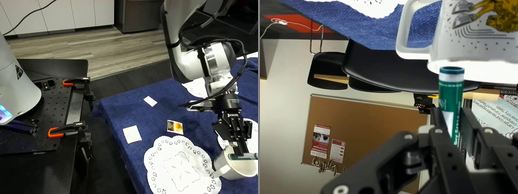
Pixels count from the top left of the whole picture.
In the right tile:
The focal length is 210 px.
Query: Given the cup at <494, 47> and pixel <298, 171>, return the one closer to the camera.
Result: the cup at <494, 47>
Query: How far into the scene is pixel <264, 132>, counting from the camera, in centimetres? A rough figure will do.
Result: 334 centimetres
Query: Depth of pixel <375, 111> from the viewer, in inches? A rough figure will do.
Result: 107 inches
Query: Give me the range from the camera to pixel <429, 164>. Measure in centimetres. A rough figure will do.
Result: 12 centimetres
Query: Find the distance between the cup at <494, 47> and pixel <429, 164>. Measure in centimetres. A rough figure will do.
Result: 8 centimetres
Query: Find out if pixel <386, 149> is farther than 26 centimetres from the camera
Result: no
